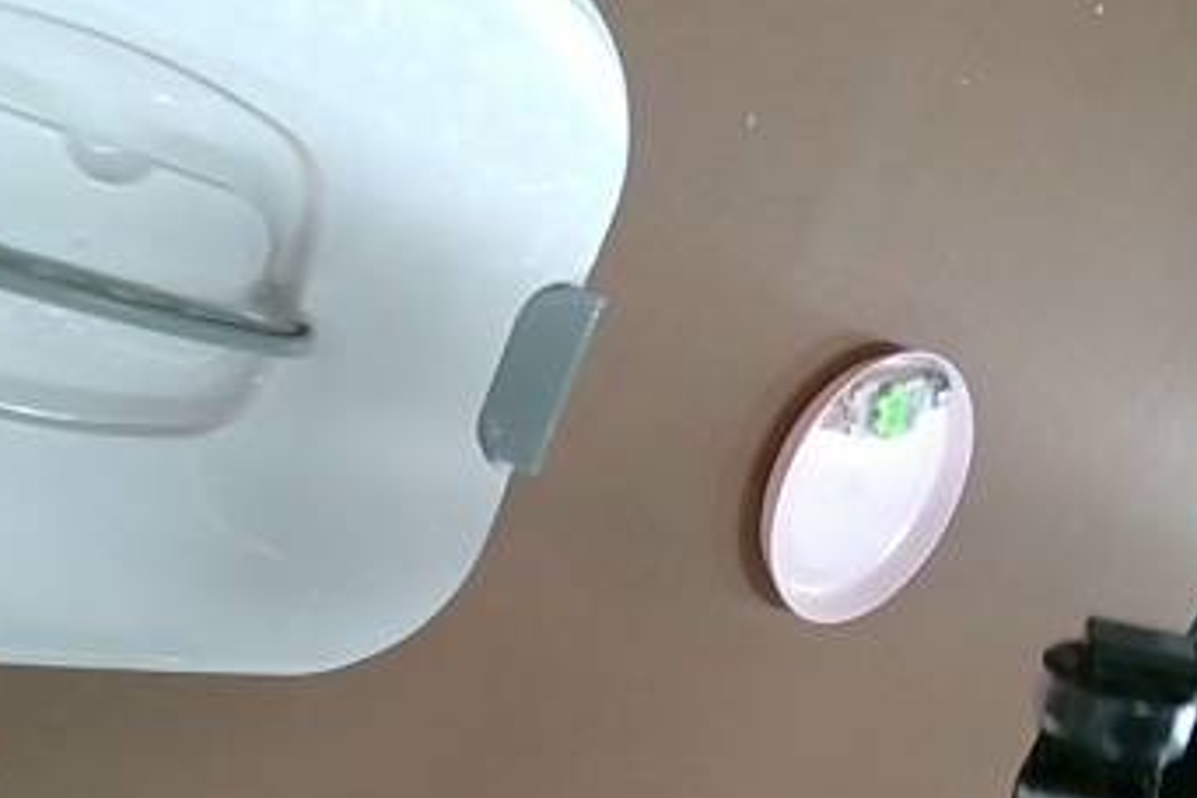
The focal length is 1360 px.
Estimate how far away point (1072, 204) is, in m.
0.90
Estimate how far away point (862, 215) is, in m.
0.76
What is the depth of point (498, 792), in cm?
75.6
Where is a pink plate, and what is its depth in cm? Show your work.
Location: (866, 488)
Endpoints: (802, 613), (930, 356)
Size in pixels = sqrt((930 - 802)**2 + (613 - 356)**2) = 287 px
Real size ~ 17.9 cm
Distance from the camera = focal length * real size / size in pixels = 1360 * 17.9 / 287 = 84.8 cm
